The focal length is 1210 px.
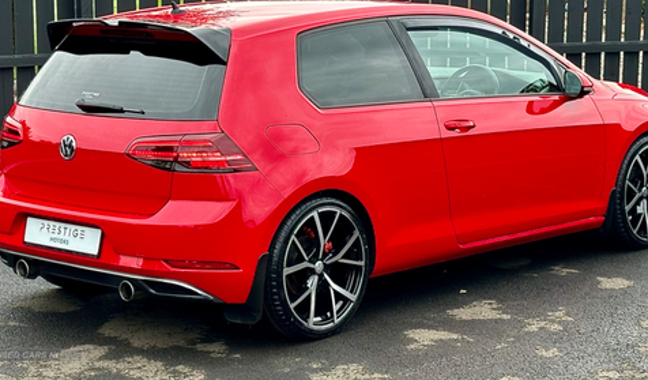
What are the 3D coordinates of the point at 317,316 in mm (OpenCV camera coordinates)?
(-30, 613, 5846)

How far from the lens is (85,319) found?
6.20 m

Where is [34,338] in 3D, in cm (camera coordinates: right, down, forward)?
(-140, 72, 585)

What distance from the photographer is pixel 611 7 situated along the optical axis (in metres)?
12.5

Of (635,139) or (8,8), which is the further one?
(8,8)

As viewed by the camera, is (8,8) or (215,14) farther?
(8,8)

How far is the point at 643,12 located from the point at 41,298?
8.05 m

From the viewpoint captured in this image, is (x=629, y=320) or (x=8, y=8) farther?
(x=8, y=8)

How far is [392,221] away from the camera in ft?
19.9

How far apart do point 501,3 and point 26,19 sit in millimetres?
4700

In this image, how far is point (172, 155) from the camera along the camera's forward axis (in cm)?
528

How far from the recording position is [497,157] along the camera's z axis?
21.4 ft

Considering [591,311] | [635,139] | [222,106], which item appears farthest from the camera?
[635,139]

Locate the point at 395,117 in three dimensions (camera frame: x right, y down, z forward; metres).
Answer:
(0.36, -0.36, 6.06)

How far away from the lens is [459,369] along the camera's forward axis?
17.5ft

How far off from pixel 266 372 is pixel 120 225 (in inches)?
36.1

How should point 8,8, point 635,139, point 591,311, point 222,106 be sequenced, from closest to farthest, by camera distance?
1. point 222,106
2. point 591,311
3. point 635,139
4. point 8,8

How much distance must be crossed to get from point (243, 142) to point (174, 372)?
106 cm

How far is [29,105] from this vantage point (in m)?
5.89

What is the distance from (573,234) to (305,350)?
10.2 ft

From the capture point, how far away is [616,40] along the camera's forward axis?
12498mm

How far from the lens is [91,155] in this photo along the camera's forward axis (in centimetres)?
549

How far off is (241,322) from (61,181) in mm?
1065
